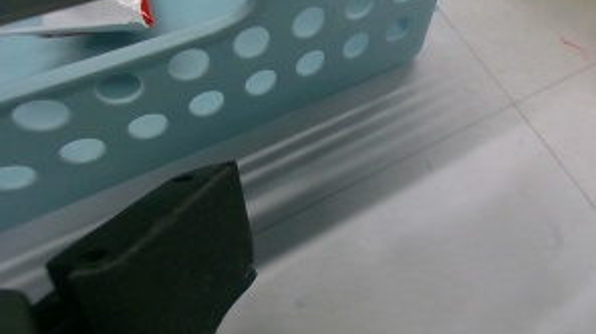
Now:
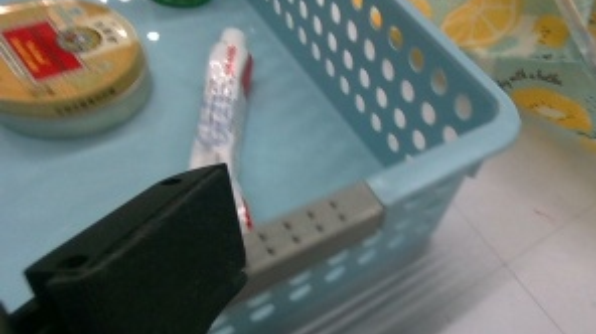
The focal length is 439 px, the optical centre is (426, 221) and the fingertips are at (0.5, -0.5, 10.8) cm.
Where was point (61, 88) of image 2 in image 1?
out of view
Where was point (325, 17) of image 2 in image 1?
out of view
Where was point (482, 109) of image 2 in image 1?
out of view
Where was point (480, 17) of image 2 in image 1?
out of view
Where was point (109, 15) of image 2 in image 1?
out of view
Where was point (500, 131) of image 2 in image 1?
out of view
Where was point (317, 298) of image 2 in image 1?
[245, 125]
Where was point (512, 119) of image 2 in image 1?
out of view
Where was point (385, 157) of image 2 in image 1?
out of view
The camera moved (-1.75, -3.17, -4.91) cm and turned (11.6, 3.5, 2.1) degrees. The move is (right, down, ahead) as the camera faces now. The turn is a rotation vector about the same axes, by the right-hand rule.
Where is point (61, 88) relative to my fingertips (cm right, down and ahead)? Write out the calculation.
Same point in image 1: out of view, so can't triangulate
Depth ≈ 18.4 cm
Right of the camera ≈ -15.5 cm
Down from the camera ≈ -5.7 cm
Offset = (right, down, depth) - fingertips = (-15.5, -5.7, 18.4) - (0.5, -0.5, 10.8) = (-16.0, -5.2, 7.6) cm
Between the fingers? no
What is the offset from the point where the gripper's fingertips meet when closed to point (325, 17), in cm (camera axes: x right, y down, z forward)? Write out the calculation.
Same point in image 1: out of view, so can't triangulate
Depth ≈ 21.4 cm
Right of the camera ≈ -5.0 cm
Down from the camera ≈ -10.1 cm
Offset = (right, down, depth) - fingertips = (-5.0, -10.1, 21.4) - (0.5, -0.5, 10.8) = (-5.5, -9.6, 10.6) cm
Between the fingers? no
